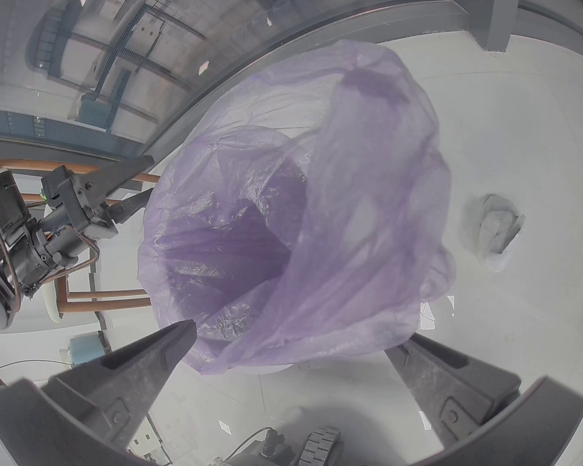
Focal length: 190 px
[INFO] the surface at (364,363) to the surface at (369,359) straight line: 14 mm
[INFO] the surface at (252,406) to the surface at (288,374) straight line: 230 mm
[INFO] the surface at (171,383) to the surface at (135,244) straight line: 763 mm
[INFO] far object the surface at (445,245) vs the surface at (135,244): the surface at (135,244)
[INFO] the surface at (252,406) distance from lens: 446 mm
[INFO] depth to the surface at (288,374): 390 mm
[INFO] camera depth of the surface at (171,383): 696 mm
